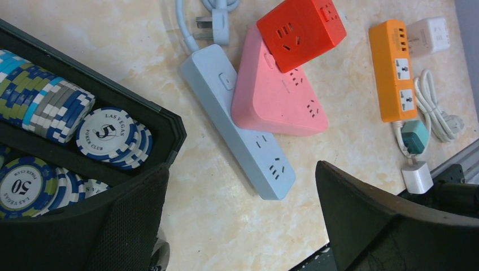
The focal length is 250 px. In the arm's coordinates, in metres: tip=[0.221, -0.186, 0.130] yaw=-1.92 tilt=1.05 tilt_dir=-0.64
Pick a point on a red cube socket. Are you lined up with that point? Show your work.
Red cube socket: pixel (301, 27)
Where the gripper would land if lowered straight down: (191, 165)
Offset right in the picture ≈ 0.073 m
Offset up in the picture ≈ 0.126 m
Picture right, in the arm's axes = (cos(yaw), sin(yaw)) = (cos(-1.92), sin(-1.92)) = (-0.342, -0.940)
Picture up, in the arm's axes = (-sin(yaw), cos(yaw)) = (0.940, -0.342)
Move = offset right * picture right + offset up * picture up = 0.073 * (-0.342, -0.940) + 0.126 * (0.940, -0.342) = (0.093, -0.112) m
Goal = tip + move = (0.221, -0.186) + (0.093, -0.112) = (0.314, -0.298) m
Distance to move = sqrt(0.093^2 + (-0.112)^2) = 0.146 m
Lined up (within 0.02 m)? 0.146 >= 0.02, so no
